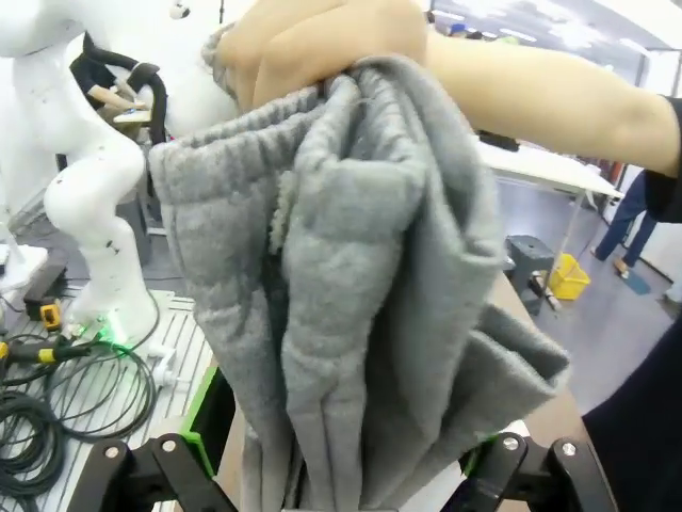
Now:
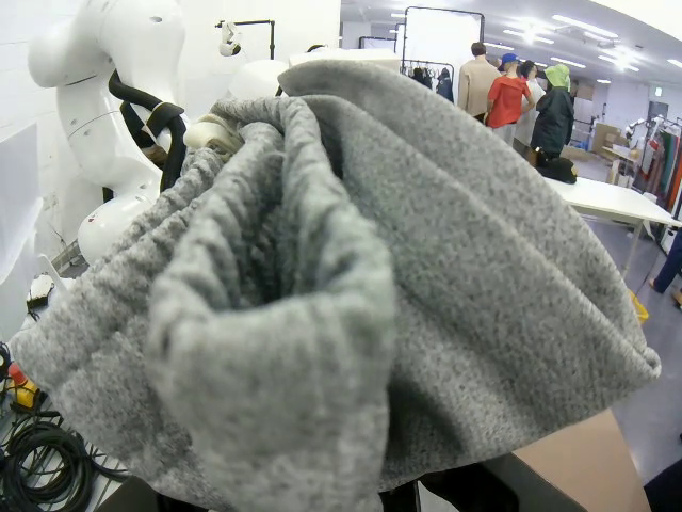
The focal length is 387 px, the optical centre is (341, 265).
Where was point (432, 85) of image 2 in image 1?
hidden
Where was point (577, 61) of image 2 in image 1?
[527, 34]
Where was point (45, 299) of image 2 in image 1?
[3, 267]
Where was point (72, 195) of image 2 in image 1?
[18, 164]
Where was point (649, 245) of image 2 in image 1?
[591, 215]
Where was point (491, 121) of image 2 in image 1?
hidden
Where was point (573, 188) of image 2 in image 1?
[514, 155]
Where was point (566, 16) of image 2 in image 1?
out of view
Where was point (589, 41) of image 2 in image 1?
[542, 16]
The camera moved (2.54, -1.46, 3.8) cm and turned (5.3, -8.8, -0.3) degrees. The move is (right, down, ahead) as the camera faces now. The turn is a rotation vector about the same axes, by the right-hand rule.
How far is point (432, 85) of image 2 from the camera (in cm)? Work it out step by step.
Same point in image 1: hidden, so can't triangulate
Estimated depth ≈ 364.1 cm
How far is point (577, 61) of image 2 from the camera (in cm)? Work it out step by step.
Same point in image 1: (527, 34)
Lens distortion: too large to triangulate
Estimated depth ≈ 430.4 cm
